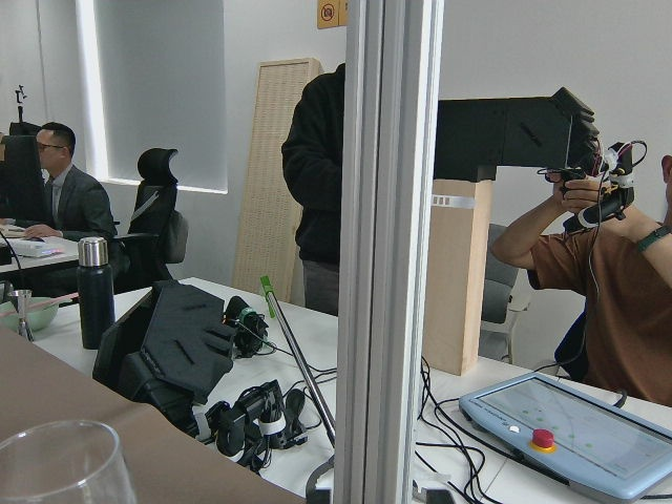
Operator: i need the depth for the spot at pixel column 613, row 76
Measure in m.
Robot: 1.941 m.
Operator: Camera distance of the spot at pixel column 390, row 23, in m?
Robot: 0.322 m.
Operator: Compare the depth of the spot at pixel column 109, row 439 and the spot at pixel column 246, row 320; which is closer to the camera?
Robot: The spot at pixel column 109, row 439.
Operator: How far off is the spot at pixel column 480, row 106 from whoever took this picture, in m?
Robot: 0.883 m.
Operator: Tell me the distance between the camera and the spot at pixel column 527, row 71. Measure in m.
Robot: 2.126 m.
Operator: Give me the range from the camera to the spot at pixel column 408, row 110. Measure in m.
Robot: 0.324 m.
